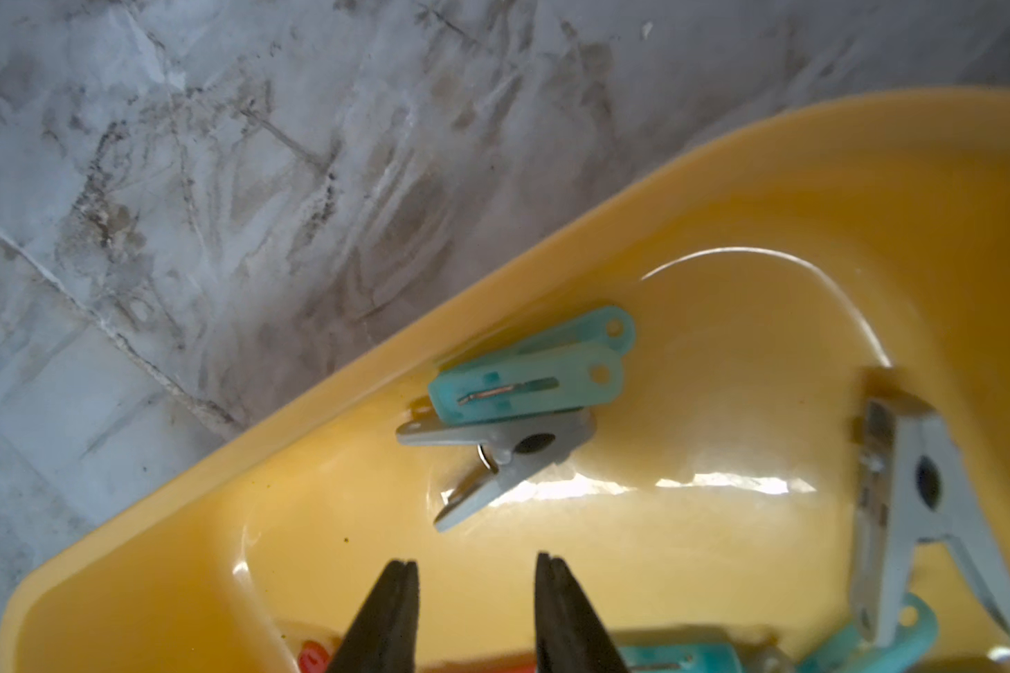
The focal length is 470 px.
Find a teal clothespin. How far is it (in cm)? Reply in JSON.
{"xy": [558, 370], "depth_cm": 10.7}
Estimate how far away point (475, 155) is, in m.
0.127
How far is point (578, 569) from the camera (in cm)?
13.9
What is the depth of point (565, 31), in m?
0.116
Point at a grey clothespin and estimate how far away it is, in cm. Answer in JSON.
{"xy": [918, 500], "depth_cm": 10.2}
